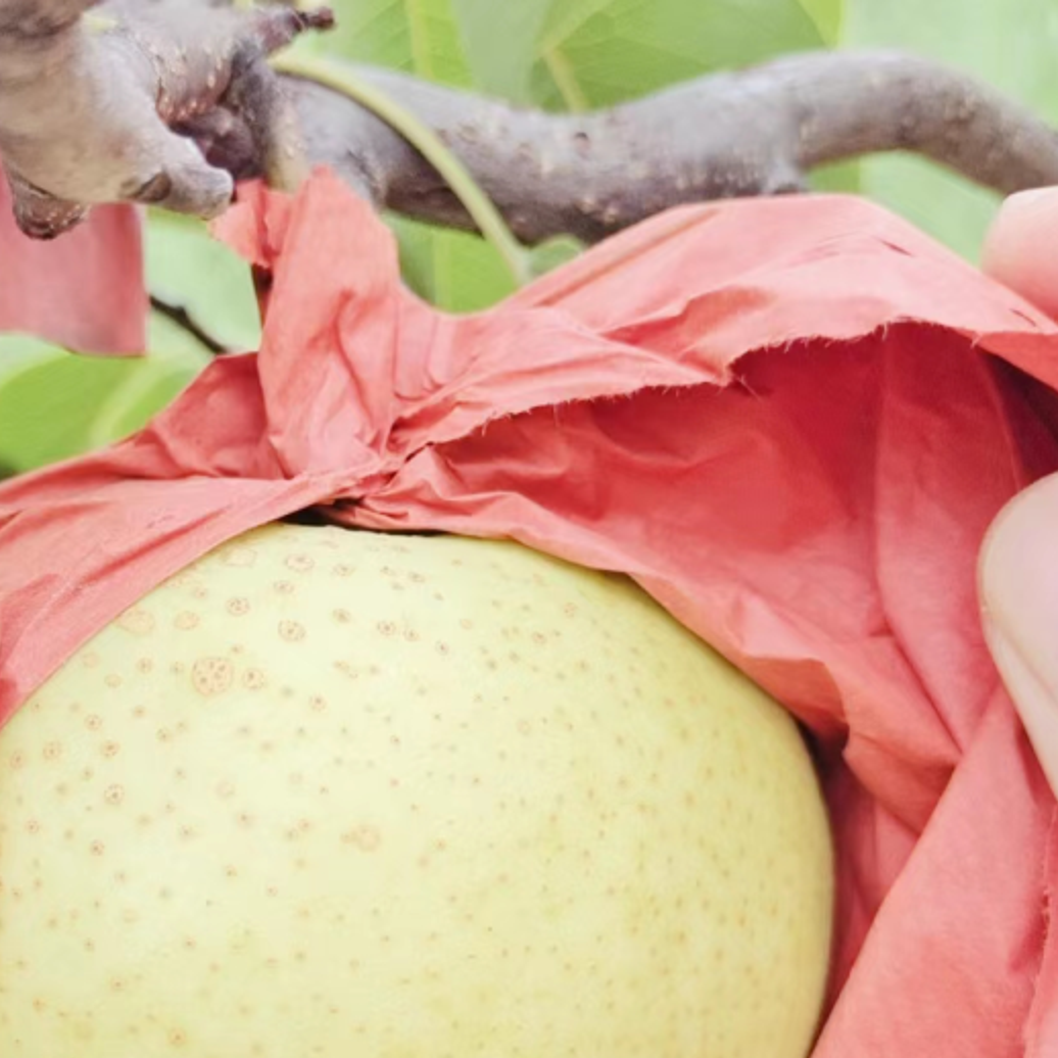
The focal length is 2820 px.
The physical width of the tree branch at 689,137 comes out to 0.014 metres.
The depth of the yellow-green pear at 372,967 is 0.265 metres.
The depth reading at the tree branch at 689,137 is 0.336 metres.
